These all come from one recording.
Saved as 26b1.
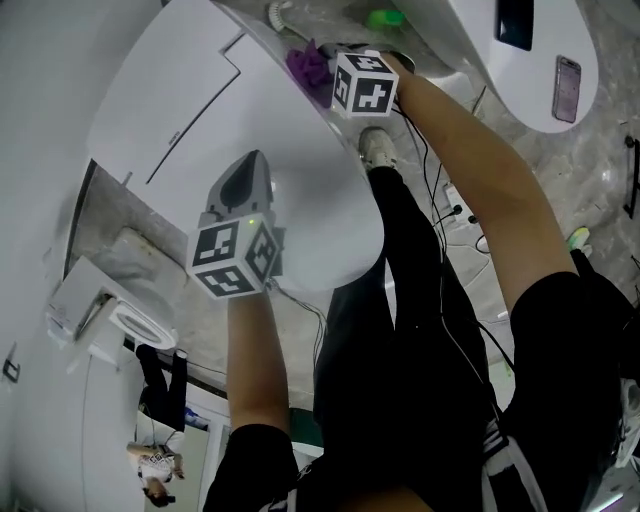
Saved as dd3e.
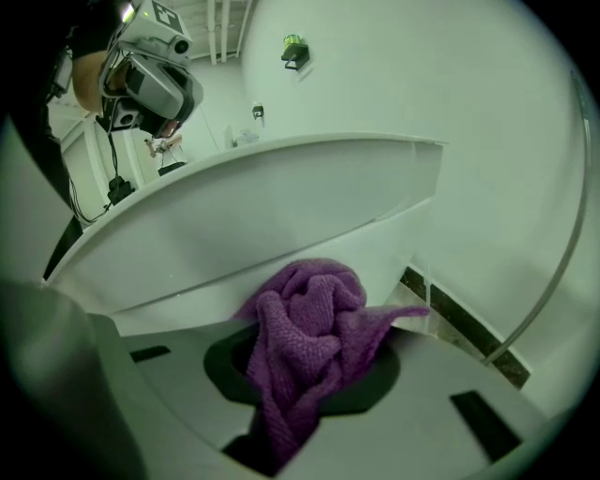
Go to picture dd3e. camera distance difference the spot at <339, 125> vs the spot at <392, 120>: 20.2 cm
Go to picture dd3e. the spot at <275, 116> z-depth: 103.6 cm
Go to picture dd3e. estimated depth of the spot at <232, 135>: 87.7 cm
